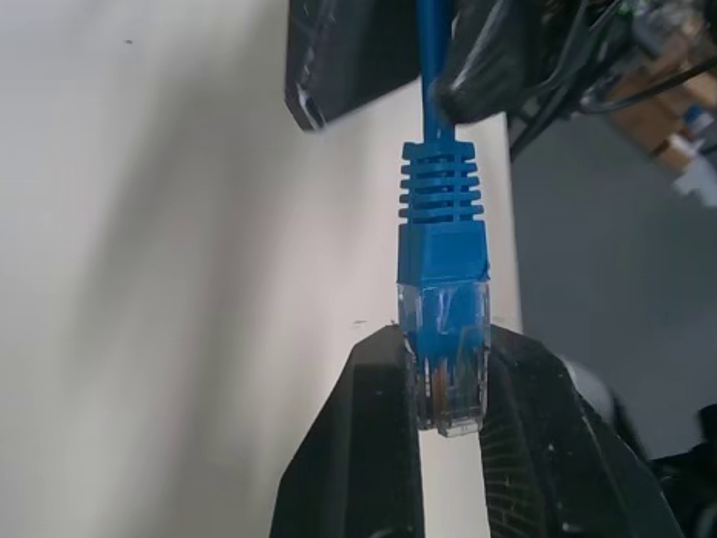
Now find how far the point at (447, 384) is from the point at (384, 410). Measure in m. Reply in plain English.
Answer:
The point at (384, 410) and the point at (447, 384) sit about 0.020 m from each other.
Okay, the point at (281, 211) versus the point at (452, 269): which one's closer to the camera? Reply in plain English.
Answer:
Out of the point at (281, 211) and the point at (452, 269), closest to the camera is the point at (452, 269).
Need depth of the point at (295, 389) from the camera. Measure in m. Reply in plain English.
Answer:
The camera sees the point at (295, 389) at a depth of 0.162 m.
